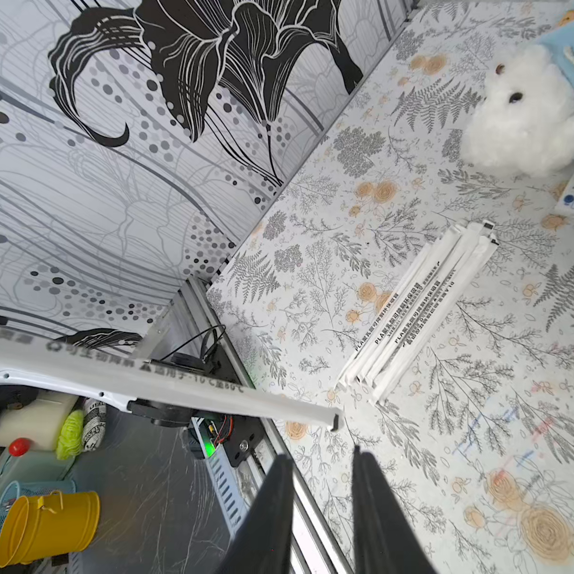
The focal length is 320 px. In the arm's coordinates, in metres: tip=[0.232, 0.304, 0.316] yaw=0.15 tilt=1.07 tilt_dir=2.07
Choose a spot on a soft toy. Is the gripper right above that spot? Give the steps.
Soft toy: pixel (526, 134)
Going straight down, the gripper lands at: (482, 478)
Offset right in the image ≈ 0.117 m
Offset up in the image ≈ 0.293 m
Image right, in the arm's axes = (cos(yaw), sin(yaw)) = (cos(0.15), sin(0.15)) = (0.989, 0.149)
Image up, in the arm's axes = (-sin(yaw), cos(yaw)) = (-0.149, 0.989)
Move = offset right × image right + offset up × image up = 0.117 × (0.989, 0.149) + 0.293 × (-0.149, 0.989) = (0.072, 0.307) m
Goal = tip + move = (0.232, 0.304) + (0.072, 0.307) = (0.304, 0.611) m
Length of the move = √(0.072² + 0.307²) = 0.315 m
Lined up (within 0.02 m)? 0.315 ≥ 0.02, so no
